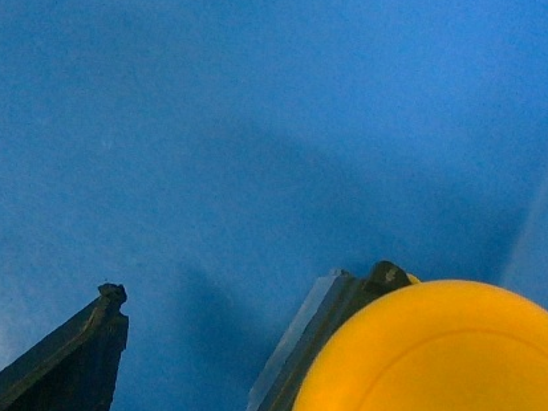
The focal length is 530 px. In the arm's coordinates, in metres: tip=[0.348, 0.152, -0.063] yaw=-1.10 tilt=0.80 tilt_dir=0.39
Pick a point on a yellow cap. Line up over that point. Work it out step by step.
Yellow cap: at (458, 393)
Where the gripper would land: (343, 314)
Error right in the image ~ 0.008 m
Error up in the image ~ -0.011 m
Image right, in the arm's axes = (cos(yaw), sin(yaw)) = (cos(-1.10), sin(-1.10)) = (0.454, -0.891)
Image up, in the arm's axes = (-sin(yaw), cos(yaw)) = (0.891, 0.454)
Move = error right * image right + error up * image up = 0.008 * (0.454, -0.891) + (-0.011) * (0.891, 0.454) = (-0.006, -0.012) m
Goal = tip + move = (0.348, 0.152) + (-0.006, -0.012) = (0.342, 0.140) m
Distance to move = sqrt((-0.006)**2 + (-0.012)**2) = 0.013 m
Lined up before the move (within 0.02 m)? 0.013 < 0.02, so yes
